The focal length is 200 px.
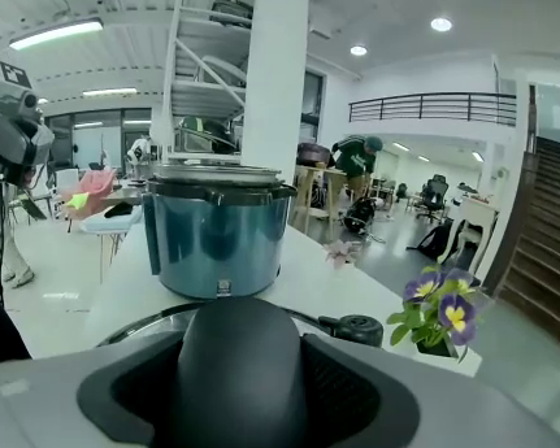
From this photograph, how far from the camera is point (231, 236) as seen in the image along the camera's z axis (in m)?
0.26

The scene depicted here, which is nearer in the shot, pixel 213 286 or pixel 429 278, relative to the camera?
pixel 429 278

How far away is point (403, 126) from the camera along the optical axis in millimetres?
5678

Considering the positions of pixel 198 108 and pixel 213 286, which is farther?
pixel 198 108

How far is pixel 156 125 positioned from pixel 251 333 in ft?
20.12

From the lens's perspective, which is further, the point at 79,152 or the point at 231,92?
the point at 79,152

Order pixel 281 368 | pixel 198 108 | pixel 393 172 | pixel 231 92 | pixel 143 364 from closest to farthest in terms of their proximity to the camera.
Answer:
pixel 143 364 < pixel 281 368 < pixel 231 92 < pixel 198 108 < pixel 393 172

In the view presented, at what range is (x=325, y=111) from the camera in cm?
643.2

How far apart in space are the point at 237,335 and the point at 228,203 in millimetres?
155

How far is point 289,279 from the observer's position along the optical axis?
42.0 centimetres

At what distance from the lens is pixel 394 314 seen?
0.746 ft

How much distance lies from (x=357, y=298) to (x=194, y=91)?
4.537 feet

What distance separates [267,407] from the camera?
6.4 centimetres

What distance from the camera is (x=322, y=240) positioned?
7.181ft

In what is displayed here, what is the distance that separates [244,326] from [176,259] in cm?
21.0

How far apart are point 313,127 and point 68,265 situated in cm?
726.8

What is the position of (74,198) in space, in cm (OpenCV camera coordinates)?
(-278.2, -43.3, 184.1)

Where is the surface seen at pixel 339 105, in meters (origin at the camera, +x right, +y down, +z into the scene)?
(2.241, -4.258, 6.641)

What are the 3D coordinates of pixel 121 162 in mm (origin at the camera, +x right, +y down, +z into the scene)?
(-4475, -1882, 4486)

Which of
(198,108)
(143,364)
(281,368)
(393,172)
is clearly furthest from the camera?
(393,172)

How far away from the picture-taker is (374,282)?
1.506ft

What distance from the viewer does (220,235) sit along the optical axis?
9.91 inches

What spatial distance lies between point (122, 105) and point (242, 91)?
5501 millimetres
